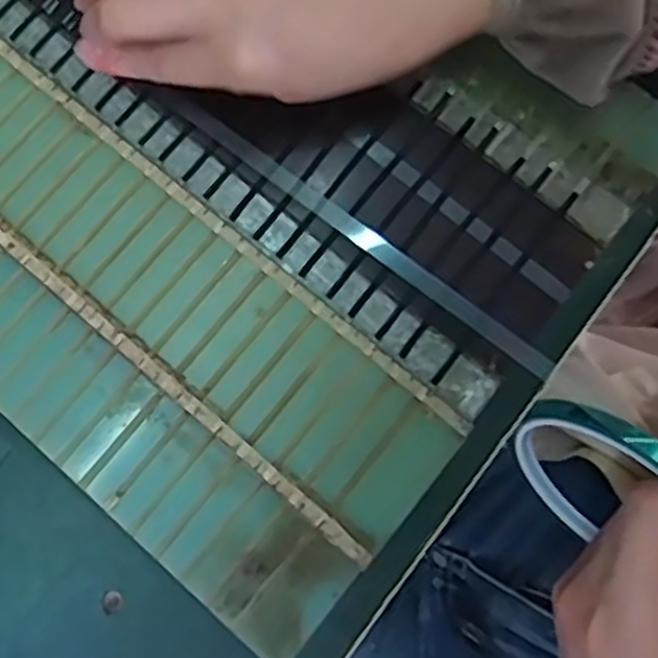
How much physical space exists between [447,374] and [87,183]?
156 millimetres

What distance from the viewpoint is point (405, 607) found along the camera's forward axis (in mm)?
441

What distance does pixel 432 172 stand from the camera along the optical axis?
307 mm

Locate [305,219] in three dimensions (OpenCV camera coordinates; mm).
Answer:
(-10, -43, 297)

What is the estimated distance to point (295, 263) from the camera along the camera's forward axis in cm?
29.4

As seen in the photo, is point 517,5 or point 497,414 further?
point 497,414

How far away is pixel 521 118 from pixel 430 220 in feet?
0.179

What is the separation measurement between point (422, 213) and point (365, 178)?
0.027m

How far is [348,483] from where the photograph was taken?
282 millimetres

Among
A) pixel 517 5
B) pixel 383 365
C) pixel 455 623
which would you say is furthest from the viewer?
pixel 455 623

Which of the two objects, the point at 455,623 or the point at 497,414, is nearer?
the point at 497,414

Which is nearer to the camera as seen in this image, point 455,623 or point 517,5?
point 517,5

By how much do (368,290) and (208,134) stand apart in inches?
3.49

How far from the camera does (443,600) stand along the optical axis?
426 millimetres

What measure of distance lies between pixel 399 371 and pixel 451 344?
2.4 centimetres

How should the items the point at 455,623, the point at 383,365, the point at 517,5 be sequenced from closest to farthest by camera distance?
the point at 517,5, the point at 383,365, the point at 455,623

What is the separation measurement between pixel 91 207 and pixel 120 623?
0.153 meters

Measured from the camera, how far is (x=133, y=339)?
277 millimetres

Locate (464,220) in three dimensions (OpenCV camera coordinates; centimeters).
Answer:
(5.1, -4.3, 30.6)

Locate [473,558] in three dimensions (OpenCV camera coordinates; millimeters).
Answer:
(70, 115, 422)

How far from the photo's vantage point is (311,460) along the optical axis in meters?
0.282

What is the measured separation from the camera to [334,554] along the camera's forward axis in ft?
0.920

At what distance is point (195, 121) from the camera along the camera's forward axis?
29.4cm
